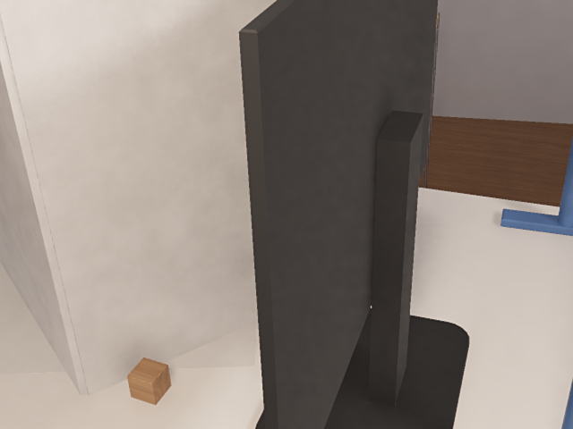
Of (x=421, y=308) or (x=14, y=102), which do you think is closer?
(x=14, y=102)

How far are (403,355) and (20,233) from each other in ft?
1.27

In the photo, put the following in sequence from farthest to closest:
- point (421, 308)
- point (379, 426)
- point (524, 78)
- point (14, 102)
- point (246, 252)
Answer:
point (524, 78) > point (421, 308) > point (246, 252) > point (379, 426) > point (14, 102)

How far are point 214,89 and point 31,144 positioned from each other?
16.4cm

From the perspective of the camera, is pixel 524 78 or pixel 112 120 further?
pixel 524 78

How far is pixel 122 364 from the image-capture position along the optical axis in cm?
73.6

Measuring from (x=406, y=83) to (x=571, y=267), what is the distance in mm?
371

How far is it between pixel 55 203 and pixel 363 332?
13.52 inches

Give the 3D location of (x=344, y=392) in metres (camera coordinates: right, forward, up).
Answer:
(0.055, 0.709, -0.169)

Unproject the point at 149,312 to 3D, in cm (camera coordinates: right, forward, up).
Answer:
(-13.3, 72.8, -9.5)

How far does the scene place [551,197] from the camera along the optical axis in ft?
9.07

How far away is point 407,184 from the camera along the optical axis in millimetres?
570

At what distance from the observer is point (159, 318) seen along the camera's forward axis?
73.8 cm

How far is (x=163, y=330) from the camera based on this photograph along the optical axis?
74.7 centimetres

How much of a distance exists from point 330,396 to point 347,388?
0.18 metres

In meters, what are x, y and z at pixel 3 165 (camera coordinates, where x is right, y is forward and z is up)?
(-0.260, 0.688, 0.045)

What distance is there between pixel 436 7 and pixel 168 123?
1.025 ft

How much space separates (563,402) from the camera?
70.3cm

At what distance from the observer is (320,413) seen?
1.687ft

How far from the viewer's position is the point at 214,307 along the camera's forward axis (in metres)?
0.77

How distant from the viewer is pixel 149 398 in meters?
0.71

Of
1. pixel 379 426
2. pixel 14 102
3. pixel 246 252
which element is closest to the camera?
pixel 14 102

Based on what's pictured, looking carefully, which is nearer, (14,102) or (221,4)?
(14,102)
